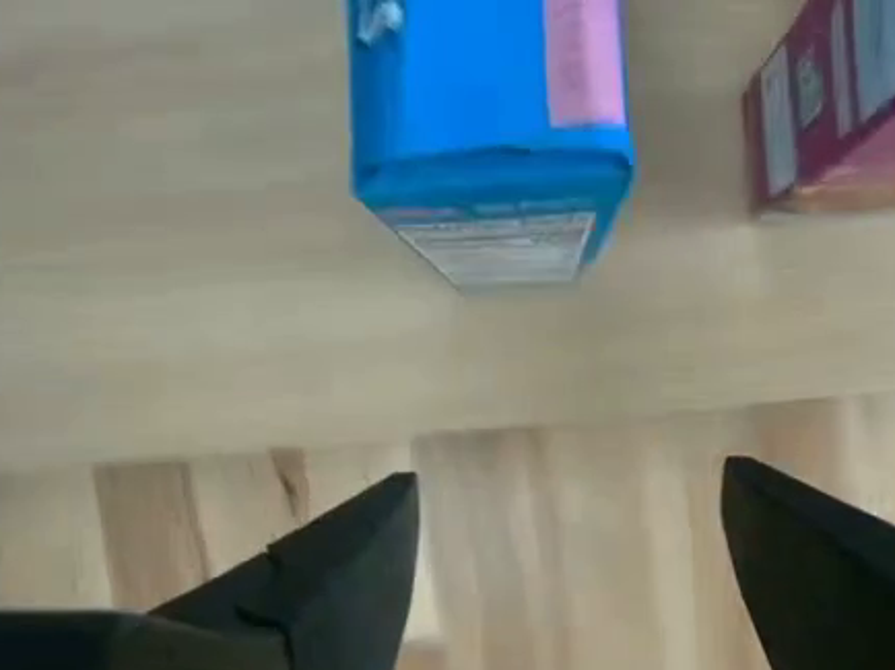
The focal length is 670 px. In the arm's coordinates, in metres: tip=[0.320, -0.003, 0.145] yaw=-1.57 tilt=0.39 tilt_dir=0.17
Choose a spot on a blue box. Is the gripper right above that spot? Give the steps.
Blue box: at (487, 124)
Going straight down, the gripper lands at: (564, 432)
Error right in the picture ≈ -0.012 m
Error up in the picture ≈ 0.055 m
Picture right, in the arm's axes = (cos(yaw), sin(yaw)) = (cos(-1.57), sin(-1.57)) = (0.001, -1.000)
Picture up, in the arm's axes = (-sin(yaw), cos(yaw)) = (1.000, 0.001)
Move = error right · picture right + error up · picture up = -0.012 · (0.001, -1.000) + 0.055 · (1.000, 0.001) = (0.055, 0.012) m
New position = tip + move = (0.320, -0.003) + (0.055, 0.012) = (0.375, 0.009) m
Distance to move = √(0.055² + 0.012²) = 0.056 m
Lined up (within 0.02 m)? 0.056 ≥ 0.02, so no
